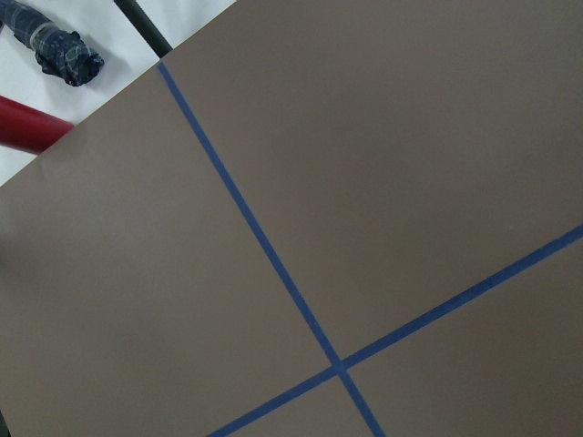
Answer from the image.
In the actual world, the spot at column 459, row 269 is how far from the spot at column 410, row 45, in m?
Answer:
0.227 m
Guess how far the spot at column 410, row 45 is from the lens. In m, please.
Answer:
0.426 m
Guess how far the spot at column 572, row 416 is from the lens. In m, please.
Answer:
0.365 m
Work out how far the spot at column 335, row 117 is from the camera's viewpoint. In m, please.
Answer:
0.441 m
I want to know how far the spot at column 567, row 185 is from the camera. In m, please.
Answer:
0.380 m
How long would a straight line from the spot at column 335, row 117 to the spot at column 572, row 416 be, in m?
Answer:
0.349 m
Say how far the spot at column 567, row 185 is from the spot at column 122, row 368. In m, please.
Answer:
0.495 m
please estimate depth for the spot at column 459, row 269
In m, please.
Answer:
0.398 m
